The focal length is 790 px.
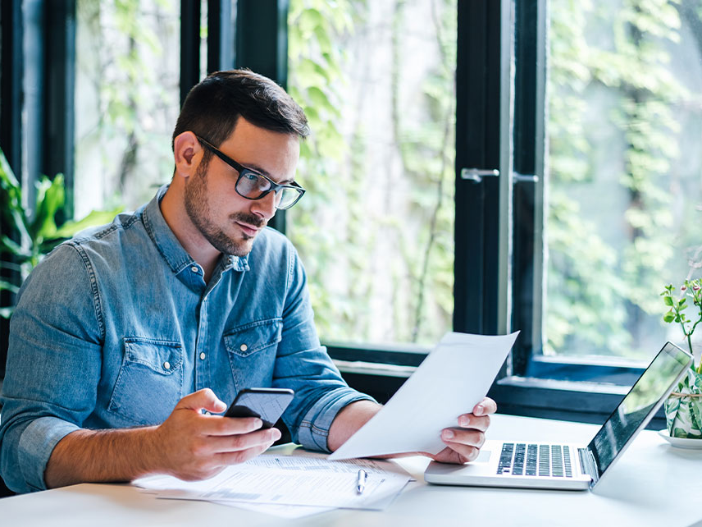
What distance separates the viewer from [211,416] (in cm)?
112

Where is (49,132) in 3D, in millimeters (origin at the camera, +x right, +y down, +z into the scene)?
(-1116, -485, 2900)

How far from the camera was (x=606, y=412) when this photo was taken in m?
1.85

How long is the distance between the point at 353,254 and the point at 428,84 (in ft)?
1.79

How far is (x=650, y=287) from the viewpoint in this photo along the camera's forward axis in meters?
1.93

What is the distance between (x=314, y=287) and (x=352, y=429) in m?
0.98

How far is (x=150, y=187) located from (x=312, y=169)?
634mm

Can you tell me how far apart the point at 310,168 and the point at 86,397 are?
125 centimetres

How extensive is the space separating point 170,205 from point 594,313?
1.09 metres

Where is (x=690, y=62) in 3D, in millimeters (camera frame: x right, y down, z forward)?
(799, -472, 1863)

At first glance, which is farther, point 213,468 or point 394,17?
point 394,17

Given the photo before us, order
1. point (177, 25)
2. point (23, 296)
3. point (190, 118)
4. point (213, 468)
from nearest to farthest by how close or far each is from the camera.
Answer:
1. point (213, 468)
2. point (23, 296)
3. point (190, 118)
4. point (177, 25)

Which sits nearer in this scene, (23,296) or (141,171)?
(23,296)

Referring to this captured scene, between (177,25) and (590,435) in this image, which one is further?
(177,25)

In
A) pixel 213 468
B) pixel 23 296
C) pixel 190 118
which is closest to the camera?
pixel 213 468

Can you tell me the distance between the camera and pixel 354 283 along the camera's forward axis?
7.82ft

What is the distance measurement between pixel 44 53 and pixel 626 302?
2243 millimetres

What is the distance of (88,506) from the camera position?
1.08 metres

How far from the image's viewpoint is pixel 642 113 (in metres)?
1.93

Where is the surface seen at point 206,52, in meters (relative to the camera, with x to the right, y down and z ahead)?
(-0.46, -0.67, 2.50)

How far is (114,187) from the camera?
282 cm

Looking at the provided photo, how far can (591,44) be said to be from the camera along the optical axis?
6.54 ft

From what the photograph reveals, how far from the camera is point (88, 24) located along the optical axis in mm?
2883
